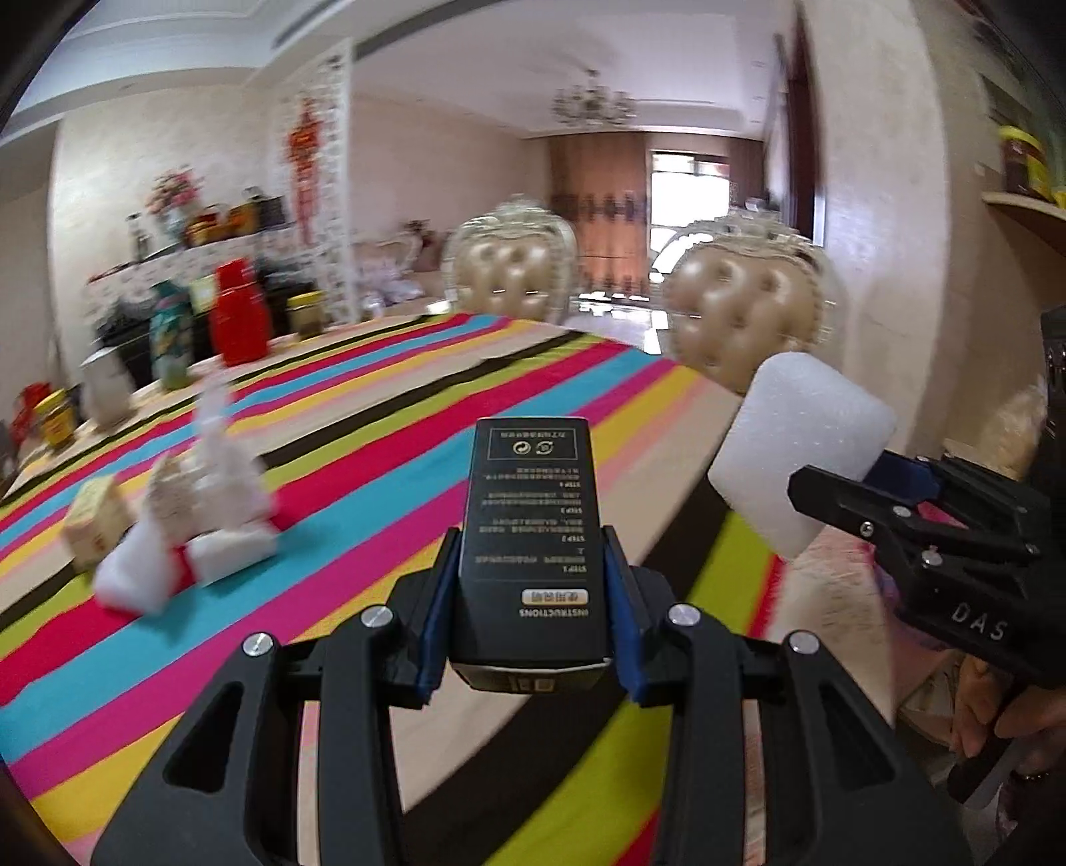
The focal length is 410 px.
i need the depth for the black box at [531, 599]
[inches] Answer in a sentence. The distance from the camera to the black box at [531, 599] is 3.8in.
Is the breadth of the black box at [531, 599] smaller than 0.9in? no
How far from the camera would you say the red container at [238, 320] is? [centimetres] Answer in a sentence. Looking through the camera, the red container at [238, 320] is about 69.9cm away.
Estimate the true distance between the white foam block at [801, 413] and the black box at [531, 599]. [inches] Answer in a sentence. The direct distance between the white foam block at [801, 413] and the black box at [531, 599] works out to 4.6in.
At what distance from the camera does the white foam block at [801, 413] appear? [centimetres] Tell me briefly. The depth of the white foam block at [801, 413] is 12.9cm.
